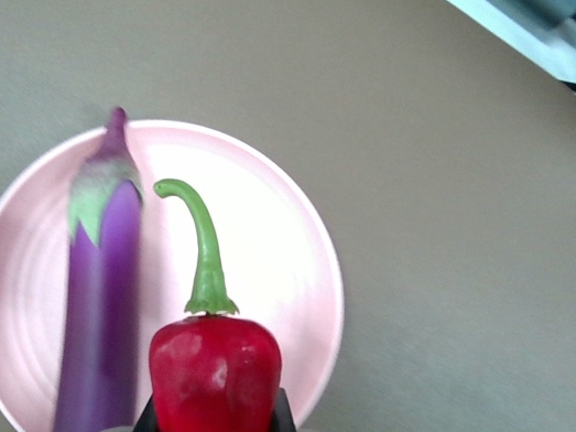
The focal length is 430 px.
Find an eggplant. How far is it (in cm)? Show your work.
Pixel: (101, 316)
Opposite edges: (68, 279), (138, 284)
Span in pixels = √((138 - 68)² + (284 - 279)²) = 70 px
True span ≈ 3.3 cm
Depth = focal length · true span / span in pixels = 430 · 3.3 / 70 = 20.3 cm
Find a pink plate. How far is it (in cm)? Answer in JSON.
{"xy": [315, 273], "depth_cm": 24.0}
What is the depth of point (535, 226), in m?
0.268
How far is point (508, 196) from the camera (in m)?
0.266
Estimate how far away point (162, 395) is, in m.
0.131
